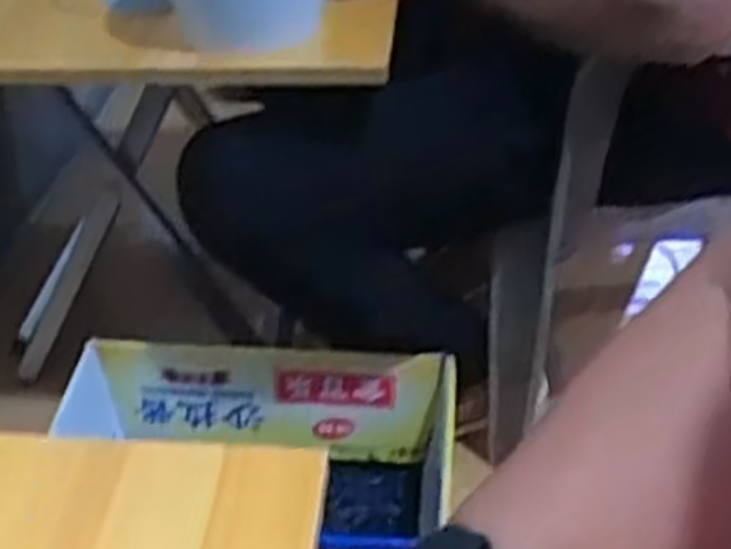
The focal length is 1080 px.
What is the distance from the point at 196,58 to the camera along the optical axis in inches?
35.01

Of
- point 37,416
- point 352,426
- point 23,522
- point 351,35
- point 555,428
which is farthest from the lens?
point 37,416

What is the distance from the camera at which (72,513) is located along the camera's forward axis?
18.33 inches

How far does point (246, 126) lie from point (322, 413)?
341mm

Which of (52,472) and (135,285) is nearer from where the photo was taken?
(52,472)

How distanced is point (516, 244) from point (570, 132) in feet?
0.468

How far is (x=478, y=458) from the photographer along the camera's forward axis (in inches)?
44.80

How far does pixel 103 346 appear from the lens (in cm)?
109.6

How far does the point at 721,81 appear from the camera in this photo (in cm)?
100.5

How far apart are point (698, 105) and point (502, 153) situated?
171mm

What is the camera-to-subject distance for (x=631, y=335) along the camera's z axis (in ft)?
1.237

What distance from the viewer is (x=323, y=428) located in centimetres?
113.2

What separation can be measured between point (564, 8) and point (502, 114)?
5.82 inches

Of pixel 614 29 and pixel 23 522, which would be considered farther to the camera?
pixel 614 29

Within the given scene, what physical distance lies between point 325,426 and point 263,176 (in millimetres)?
310

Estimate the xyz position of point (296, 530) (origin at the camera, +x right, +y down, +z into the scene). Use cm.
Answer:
(-3.0, 11.1, 46.3)

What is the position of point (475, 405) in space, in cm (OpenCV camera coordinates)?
(11.5, 14.0, 116.7)

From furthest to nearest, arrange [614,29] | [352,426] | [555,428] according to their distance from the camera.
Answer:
[352,426], [614,29], [555,428]

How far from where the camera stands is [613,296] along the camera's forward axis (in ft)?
4.784

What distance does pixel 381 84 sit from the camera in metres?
0.884

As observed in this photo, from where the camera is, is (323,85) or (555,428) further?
(323,85)

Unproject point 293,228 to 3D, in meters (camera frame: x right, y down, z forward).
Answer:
(-0.069, -0.043, 1.019)

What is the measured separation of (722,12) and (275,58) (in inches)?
13.29
